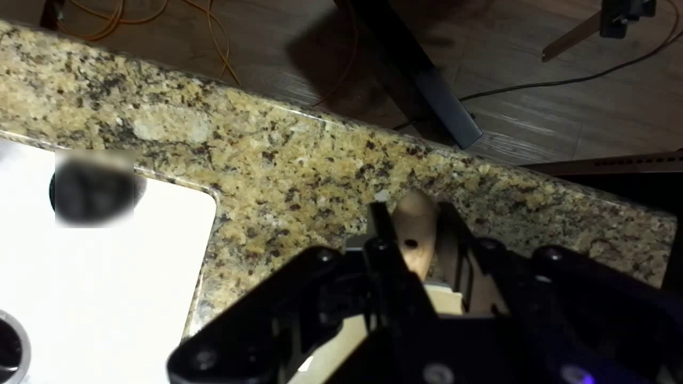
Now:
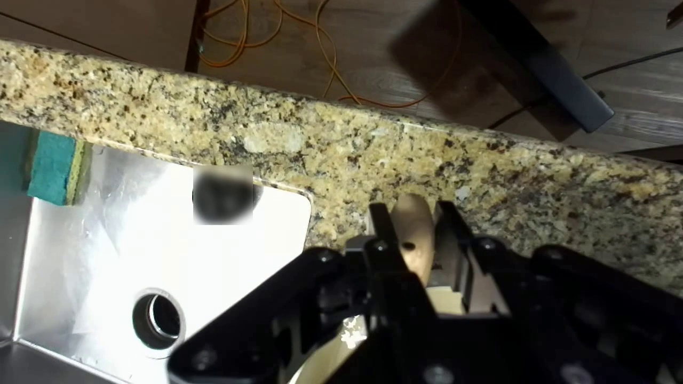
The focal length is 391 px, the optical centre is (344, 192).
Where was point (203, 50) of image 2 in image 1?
[62, 17]
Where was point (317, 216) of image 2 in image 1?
[223, 218]
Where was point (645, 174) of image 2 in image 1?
[537, 185]
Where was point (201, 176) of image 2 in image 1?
[66, 164]
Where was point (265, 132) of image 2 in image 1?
[163, 116]
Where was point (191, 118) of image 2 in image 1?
[59, 90]
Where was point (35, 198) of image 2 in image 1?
out of view
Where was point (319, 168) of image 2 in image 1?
[229, 163]
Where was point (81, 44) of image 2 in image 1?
out of view
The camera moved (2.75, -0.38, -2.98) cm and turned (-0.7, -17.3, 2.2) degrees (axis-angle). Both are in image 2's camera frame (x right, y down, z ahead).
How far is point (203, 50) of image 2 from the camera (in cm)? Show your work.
Same point in image 1: (62, 17)
Lens distortion: small
With the camera's turn undone = (62, 17) rotated by (0.7, 17.3, -2.2) degrees = (207, 45)
Disparity in y = 45 - 50 = -5 px, too small to triangulate
Estimated depth: about 134.6 cm
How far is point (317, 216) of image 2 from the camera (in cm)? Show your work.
Same point in image 1: (223, 218)
Lens distortion: small
With the camera's turn undone = (223, 218) rotated by (0.7, 17.3, -2.2) degrees = (346, 214)
Disparity in x = 346 - 317 = 29 px
Pixels from centre = 346 - 344 = 2 px
Depth = (focal length * move right - pixels from centre * move ahead) / disparity = (391 * 2.75 - 2 * (-2.98)) / 29 = (1075.25 - (-5.96)) / 29 = 1081.21 / 29 = 37.3 cm
